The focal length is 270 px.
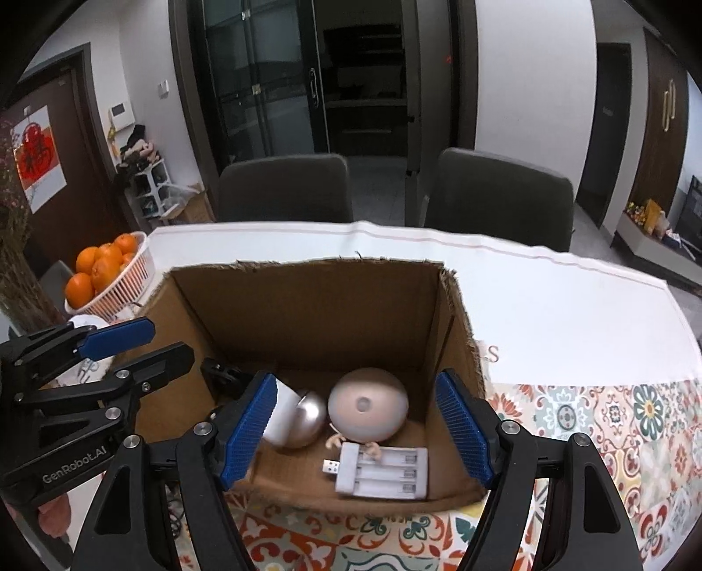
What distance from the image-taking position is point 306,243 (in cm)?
47.5

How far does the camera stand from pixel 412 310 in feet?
0.666

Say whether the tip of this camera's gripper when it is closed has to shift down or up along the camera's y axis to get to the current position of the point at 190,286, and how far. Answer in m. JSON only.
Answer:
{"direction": "up", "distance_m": 0.051}

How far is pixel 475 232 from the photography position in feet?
1.942

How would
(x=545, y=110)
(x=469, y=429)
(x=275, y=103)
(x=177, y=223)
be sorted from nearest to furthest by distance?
(x=469, y=429) < (x=545, y=110) < (x=275, y=103) < (x=177, y=223)

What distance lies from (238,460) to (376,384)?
16.5cm

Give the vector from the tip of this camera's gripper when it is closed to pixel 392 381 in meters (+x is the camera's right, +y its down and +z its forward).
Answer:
(0.031, 0.033, 0.098)

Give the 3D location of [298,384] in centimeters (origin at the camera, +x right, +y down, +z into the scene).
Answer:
(-6.0, 8.7, 27.5)

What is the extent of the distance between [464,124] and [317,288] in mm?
1170

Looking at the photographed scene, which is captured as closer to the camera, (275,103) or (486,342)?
(486,342)

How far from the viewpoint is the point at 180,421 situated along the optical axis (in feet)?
0.645

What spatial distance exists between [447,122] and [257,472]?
149.6cm

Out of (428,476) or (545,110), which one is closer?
(428,476)

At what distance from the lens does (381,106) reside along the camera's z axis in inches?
94.26

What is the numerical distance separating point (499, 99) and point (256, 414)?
1298 mm

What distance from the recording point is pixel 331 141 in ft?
9.256

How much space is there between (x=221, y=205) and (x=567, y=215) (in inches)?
34.54

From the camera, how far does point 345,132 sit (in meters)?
2.704

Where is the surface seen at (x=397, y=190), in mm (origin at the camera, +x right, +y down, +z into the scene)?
(370, -972, 2200)

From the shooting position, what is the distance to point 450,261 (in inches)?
16.17

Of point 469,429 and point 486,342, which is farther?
point 486,342

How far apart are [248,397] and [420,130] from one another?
1.501 m

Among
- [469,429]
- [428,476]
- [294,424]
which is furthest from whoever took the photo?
[294,424]

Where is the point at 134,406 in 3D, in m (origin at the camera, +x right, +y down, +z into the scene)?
(-0.098, 0.046, 0.084)

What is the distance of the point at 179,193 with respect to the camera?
1353 millimetres

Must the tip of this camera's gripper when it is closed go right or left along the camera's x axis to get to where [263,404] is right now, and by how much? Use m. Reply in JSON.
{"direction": "left", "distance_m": 0.037}

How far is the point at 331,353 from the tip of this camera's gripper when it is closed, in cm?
13.0
